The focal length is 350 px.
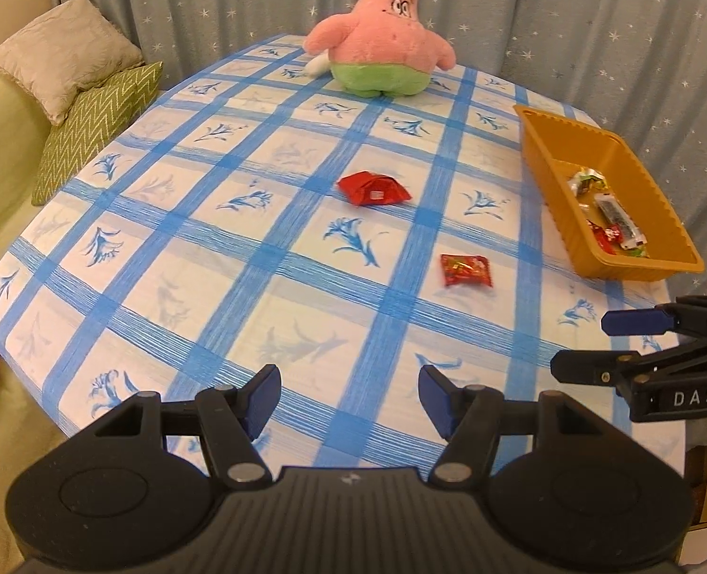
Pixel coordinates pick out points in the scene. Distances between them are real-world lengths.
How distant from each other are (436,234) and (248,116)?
31.8cm

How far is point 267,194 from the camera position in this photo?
355mm

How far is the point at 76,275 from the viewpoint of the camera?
27.8 cm

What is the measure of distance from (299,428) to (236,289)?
0.127 m

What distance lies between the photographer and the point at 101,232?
31.1 centimetres

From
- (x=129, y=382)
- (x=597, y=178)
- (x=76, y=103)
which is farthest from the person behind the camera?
(x=76, y=103)

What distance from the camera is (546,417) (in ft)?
0.250

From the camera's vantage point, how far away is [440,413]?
106 mm

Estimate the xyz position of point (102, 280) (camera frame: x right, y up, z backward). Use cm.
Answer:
(-24.1, 0.6, -27.8)

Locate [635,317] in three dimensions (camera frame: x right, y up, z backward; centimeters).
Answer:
(19.0, -2.0, -18.1)

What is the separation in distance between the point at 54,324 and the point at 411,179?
0.410 meters

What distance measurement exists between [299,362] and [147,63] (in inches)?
49.40

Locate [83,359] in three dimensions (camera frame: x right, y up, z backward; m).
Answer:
(-0.231, -0.062, -0.233)

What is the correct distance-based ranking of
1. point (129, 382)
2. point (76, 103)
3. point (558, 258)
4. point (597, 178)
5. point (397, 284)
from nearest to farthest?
point (129, 382), point (397, 284), point (558, 258), point (597, 178), point (76, 103)

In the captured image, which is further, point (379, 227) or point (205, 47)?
point (205, 47)

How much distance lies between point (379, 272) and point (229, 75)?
50.3 cm

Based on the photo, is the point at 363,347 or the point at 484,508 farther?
the point at 363,347

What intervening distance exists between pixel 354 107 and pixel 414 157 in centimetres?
14.0

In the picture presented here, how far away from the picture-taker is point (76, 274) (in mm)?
278

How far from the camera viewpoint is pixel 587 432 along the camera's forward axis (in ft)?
0.221

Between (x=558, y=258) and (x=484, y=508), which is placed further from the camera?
(x=558, y=258)

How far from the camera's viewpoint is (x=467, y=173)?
40.4cm

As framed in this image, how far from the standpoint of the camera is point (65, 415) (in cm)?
20.3
